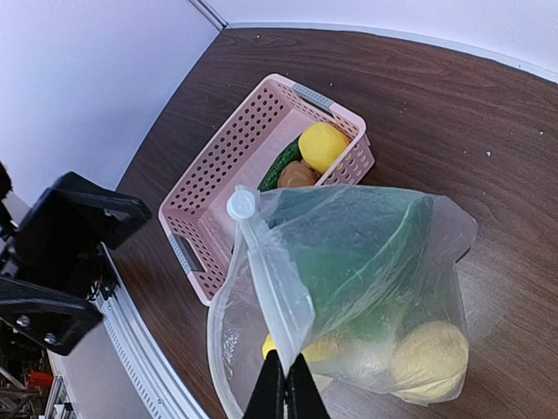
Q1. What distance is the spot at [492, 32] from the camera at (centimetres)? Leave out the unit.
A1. 30.9

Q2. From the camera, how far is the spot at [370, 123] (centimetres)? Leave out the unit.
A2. 40.9

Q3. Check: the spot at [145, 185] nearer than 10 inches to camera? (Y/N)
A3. N.

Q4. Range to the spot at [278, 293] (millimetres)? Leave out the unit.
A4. 71

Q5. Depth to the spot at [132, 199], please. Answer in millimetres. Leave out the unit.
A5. 151

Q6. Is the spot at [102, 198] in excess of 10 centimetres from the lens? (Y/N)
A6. Y.

